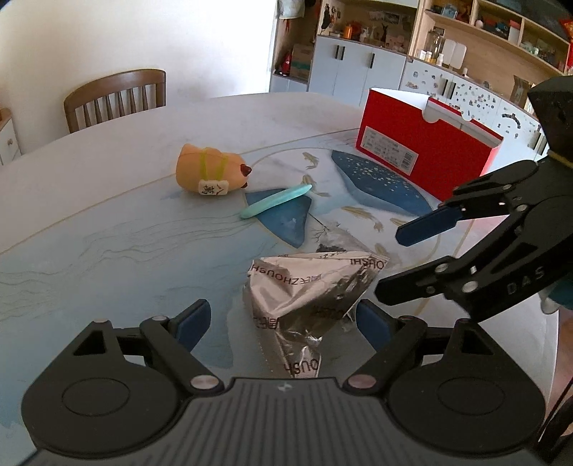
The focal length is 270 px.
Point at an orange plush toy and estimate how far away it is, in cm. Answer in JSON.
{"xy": [211, 174], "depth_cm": 25.0}
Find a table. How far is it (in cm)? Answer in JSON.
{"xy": [107, 222], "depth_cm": 22.8}
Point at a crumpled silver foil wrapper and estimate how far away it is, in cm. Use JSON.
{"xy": [308, 287], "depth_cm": 13.9}
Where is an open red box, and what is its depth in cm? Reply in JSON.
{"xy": [426, 158], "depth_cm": 33.9}
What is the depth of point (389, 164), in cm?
39.1
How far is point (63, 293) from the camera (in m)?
0.163
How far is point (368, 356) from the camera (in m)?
0.168
